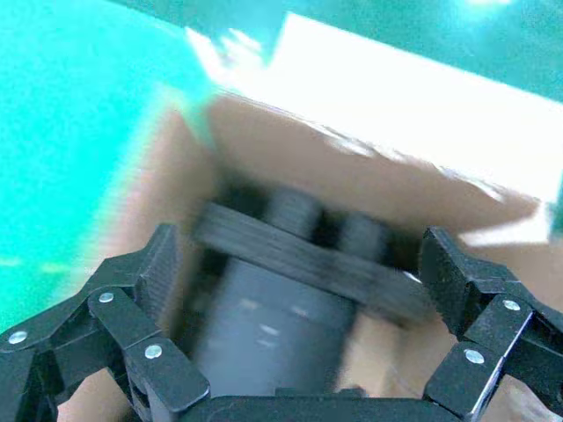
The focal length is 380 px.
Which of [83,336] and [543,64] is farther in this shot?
[543,64]

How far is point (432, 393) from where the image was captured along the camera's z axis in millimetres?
73

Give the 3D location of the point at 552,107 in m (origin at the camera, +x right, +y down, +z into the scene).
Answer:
(0.330, -0.126, 0.468)

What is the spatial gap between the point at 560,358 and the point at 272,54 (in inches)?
18.29

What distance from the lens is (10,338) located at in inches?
3.44

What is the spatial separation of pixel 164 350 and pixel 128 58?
474 millimetres

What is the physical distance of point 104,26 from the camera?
0.477m

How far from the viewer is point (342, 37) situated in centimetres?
48.3

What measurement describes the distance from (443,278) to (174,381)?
95 millimetres

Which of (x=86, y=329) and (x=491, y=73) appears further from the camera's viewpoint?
(x=491, y=73)

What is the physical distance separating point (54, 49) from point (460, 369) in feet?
1.838

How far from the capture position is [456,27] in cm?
48.1

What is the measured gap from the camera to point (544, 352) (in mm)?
93

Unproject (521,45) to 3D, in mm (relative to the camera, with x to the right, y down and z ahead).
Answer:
(297, -205, 476)

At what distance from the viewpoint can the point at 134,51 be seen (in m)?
0.471

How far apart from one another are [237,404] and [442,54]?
51.3 centimetres

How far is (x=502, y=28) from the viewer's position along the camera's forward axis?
47.9 cm

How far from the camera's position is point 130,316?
9.3cm

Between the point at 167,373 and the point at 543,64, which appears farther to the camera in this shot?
the point at 543,64

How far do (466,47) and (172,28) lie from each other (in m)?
0.371

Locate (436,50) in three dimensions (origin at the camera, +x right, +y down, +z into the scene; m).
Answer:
(0.193, -0.200, 0.479)
